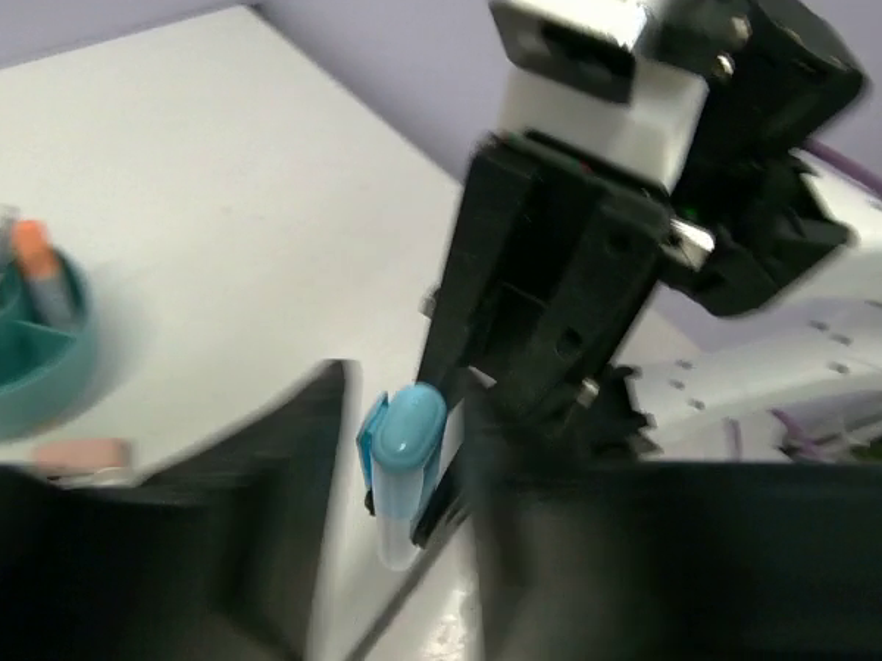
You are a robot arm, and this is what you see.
For the fingertips to be even with the orange highlighter near <36, 257>, the arm must advance 0.222 metres.
Distance from the fingertips to the teal organizer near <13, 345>: 0.403 metres.
Straight-line range from the fingertips to the pink eraser: 0.391 metres.
The left/right gap between the gripper fingers and the orange highlighter near <36, 257> measures 0.288 metres left.
